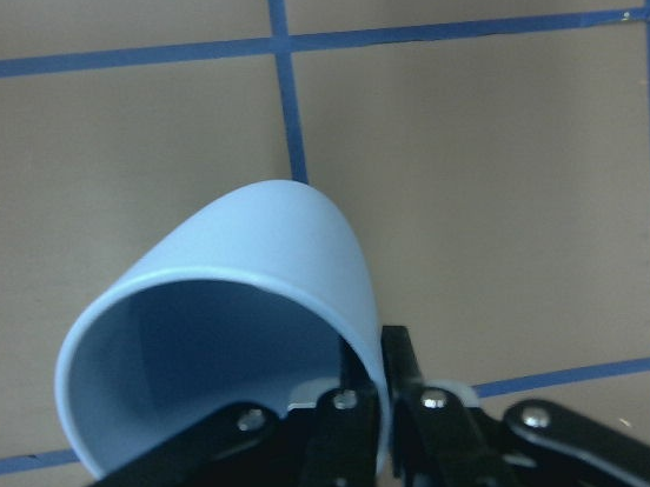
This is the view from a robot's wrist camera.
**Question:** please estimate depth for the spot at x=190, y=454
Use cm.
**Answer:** It's 9.8 cm away.

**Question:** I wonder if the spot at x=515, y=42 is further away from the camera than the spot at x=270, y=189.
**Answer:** yep

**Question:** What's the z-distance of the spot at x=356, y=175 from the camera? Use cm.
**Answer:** 34.6 cm, roughly.

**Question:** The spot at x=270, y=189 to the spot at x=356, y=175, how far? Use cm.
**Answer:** They're about 13.4 cm apart.

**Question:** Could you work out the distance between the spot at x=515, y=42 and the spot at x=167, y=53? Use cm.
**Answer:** Roughly 21.5 cm in a straight line.

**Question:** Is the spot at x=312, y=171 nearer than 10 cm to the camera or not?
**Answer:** nope

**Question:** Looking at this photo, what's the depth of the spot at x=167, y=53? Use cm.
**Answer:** 32.4 cm, roughly.

